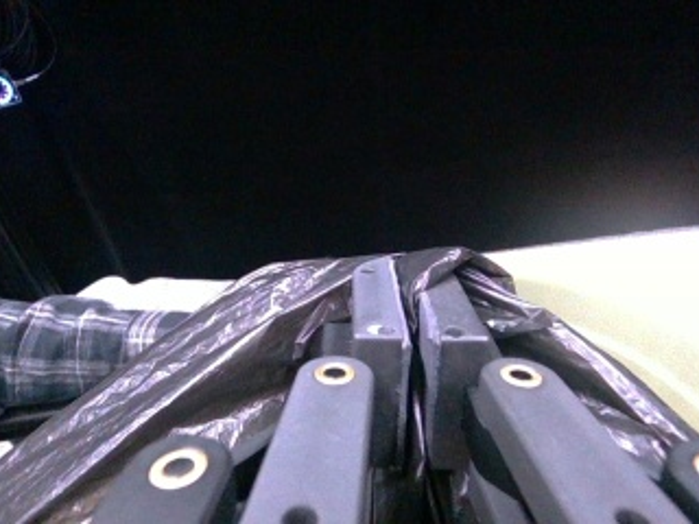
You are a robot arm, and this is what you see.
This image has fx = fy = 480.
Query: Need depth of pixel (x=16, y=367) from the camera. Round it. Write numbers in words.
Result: Forty-three centimetres.
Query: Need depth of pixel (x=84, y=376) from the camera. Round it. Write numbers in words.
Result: Forty-four centimetres.
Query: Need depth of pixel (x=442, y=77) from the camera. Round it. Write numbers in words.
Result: One hundred nine centimetres.
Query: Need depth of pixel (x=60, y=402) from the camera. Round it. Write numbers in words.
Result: Forty-five centimetres.
